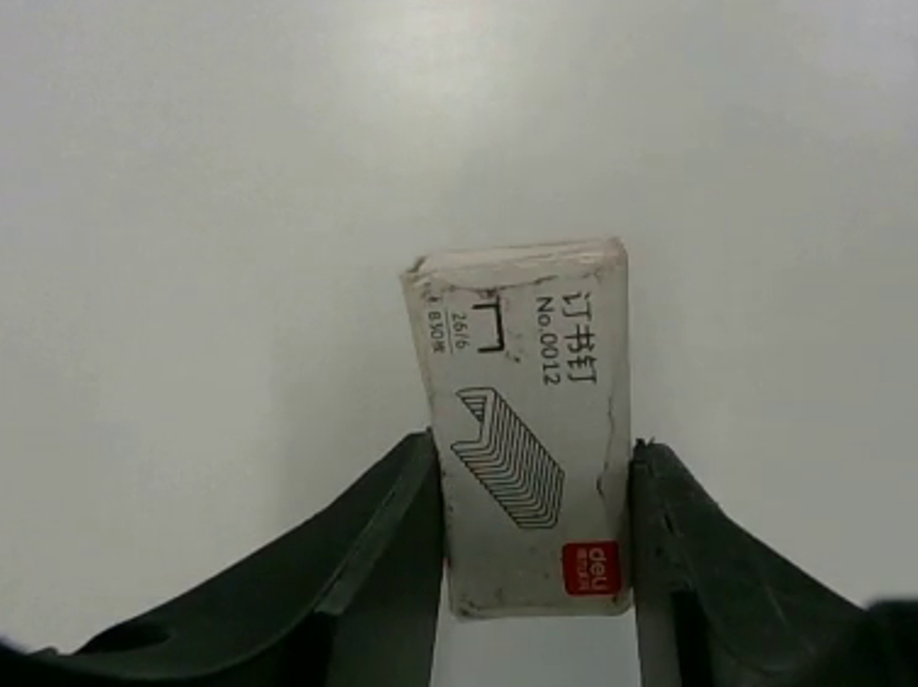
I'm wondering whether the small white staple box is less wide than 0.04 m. Yes.
